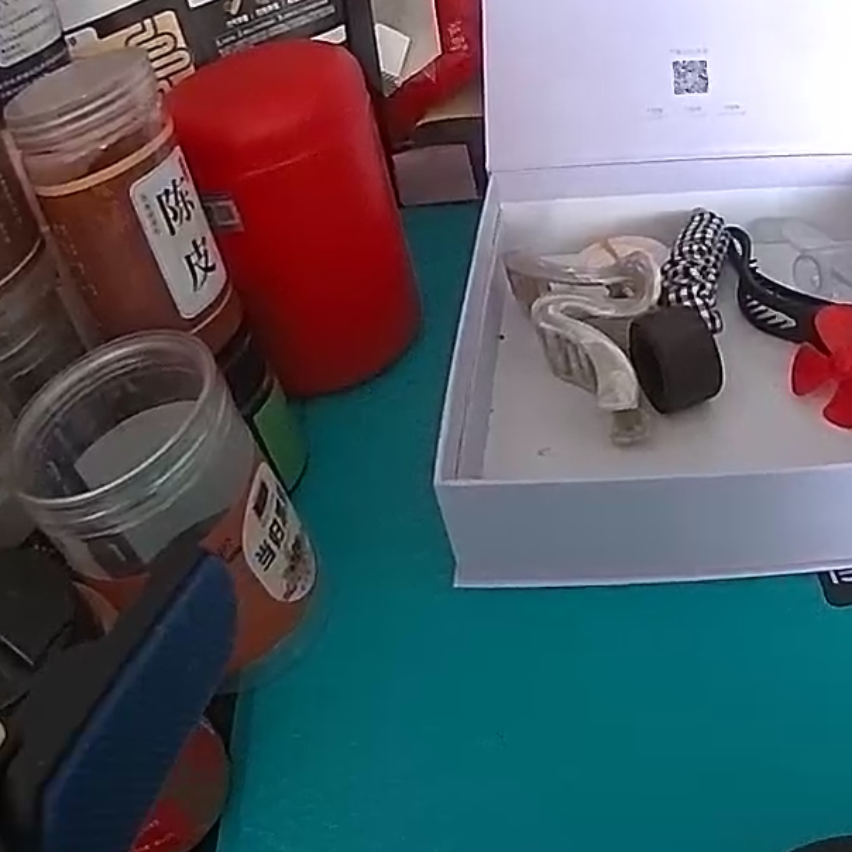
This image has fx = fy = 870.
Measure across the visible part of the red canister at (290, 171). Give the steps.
True size ≈ 16.3 cm
Edges: (250, 50), (360, 379)
Size in the image = sqrt((360 - 250)^2 + (379 - 50)^2) = 347 px
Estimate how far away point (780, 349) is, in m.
0.40
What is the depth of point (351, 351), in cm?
40.2
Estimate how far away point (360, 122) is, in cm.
36.7
